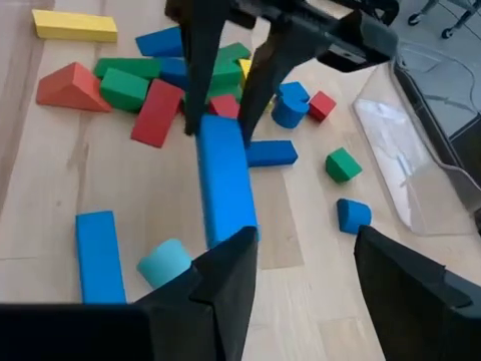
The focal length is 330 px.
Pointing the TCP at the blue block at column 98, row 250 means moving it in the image down.
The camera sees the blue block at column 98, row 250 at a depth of 227 mm.
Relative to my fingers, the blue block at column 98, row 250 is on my left.
